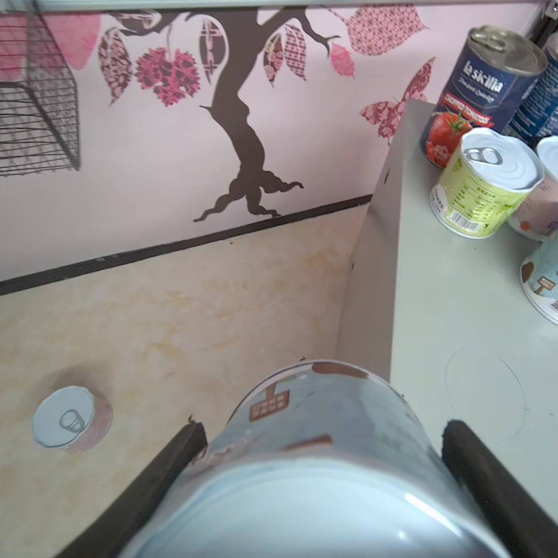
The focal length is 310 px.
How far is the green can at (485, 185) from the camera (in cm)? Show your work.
Physical size ≈ 7.1 cm
Edge pixels: (452, 156), (514, 211)
Size in pixels = sqrt((514 - 452)^2 + (211 - 156)^2) = 83 px
Depth = focal length * physical size / size in pixels = 310 * 7.1 / 83 = 26.5 cm
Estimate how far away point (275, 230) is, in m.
0.716
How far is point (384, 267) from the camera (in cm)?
32.3
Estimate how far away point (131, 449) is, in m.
0.468
